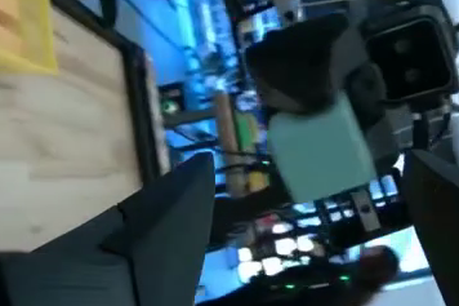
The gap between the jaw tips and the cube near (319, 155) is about 2.1 inches.
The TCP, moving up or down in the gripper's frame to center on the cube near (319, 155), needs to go 0.8 inches down.
